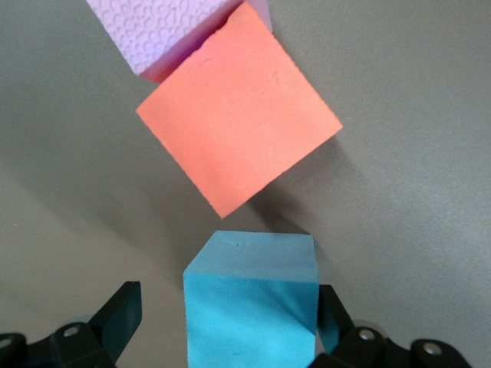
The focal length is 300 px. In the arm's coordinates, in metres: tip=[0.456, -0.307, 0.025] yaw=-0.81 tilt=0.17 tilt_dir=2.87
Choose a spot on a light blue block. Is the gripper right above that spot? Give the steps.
Light blue block: pixel (252, 303)
Spot straight below the gripper: (229, 299)
Error right in the picture ≈ 0.017 m
Error up in the picture ≈ 0.016 m
Picture right, in the arm's axes = (cos(yaw), sin(yaw)) = (cos(-0.81), sin(-0.81)) = (0.689, -0.724)
Picture up, in the arm's axes = (-sin(yaw), cos(yaw)) = (0.724, 0.689)
Move = error right × picture right + error up × picture up = 0.017 × (0.689, -0.724) + 0.016 × (0.724, 0.689) = (0.023, -0.001) m
New position = tip + move = (0.456, -0.307) + (0.023, -0.001) = (0.479, -0.308) m
Length of the move = √(0.023² + (-0.001)²) = 0.023 m
Lined up (within 0.02 m)? 0.023 ≥ 0.02, so no
